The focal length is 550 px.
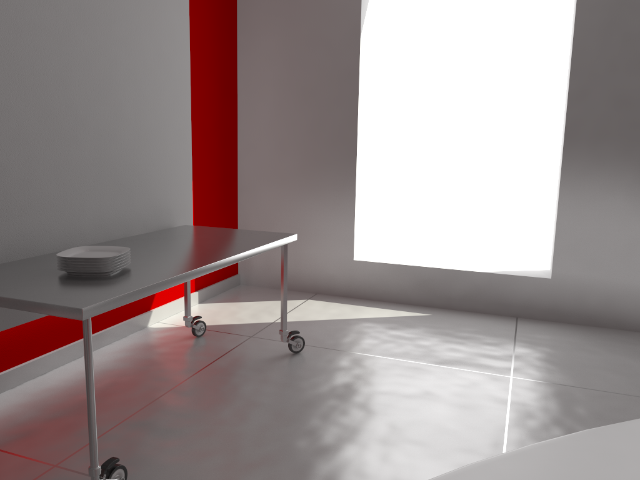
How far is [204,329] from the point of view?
338cm

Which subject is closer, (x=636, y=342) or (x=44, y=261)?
(x=44, y=261)

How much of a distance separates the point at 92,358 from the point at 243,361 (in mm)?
1376

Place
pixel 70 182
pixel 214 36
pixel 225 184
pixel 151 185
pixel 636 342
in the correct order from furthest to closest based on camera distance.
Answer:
1. pixel 225 184
2. pixel 214 36
3. pixel 636 342
4. pixel 151 185
5. pixel 70 182

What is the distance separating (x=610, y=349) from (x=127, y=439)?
272cm

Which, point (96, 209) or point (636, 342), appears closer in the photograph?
point (96, 209)

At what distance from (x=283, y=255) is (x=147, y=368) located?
2.99ft

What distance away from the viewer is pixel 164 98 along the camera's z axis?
3054 millimetres

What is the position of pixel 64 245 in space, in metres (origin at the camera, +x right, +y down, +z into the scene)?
(-1.14, 0.02, 2.47)

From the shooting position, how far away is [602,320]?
3678 mm

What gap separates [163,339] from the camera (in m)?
3.30

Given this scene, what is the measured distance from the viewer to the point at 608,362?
307cm

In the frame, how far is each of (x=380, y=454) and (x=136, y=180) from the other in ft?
5.94

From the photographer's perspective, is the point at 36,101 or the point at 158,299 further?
the point at 158,299

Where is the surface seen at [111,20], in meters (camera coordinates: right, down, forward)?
(-0.99, -1.04, 2.63)

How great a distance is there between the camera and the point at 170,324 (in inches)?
141

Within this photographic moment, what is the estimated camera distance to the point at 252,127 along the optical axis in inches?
172

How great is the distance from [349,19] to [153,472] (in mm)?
3244

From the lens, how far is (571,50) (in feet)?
11.7

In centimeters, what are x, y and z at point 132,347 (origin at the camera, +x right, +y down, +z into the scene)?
(-106, 61, 315)

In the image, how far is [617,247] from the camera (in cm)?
358

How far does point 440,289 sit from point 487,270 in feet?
1.17

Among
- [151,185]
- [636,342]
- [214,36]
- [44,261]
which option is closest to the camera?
[44,261]
